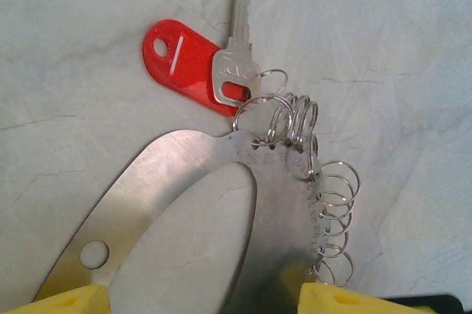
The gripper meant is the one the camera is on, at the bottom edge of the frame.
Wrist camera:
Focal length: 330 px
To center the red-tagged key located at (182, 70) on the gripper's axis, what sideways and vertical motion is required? Shift 0.7 centimeters to the left and 5.5 centimeters up.
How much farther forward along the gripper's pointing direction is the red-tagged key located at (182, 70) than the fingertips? 4.9 centimeters or so.
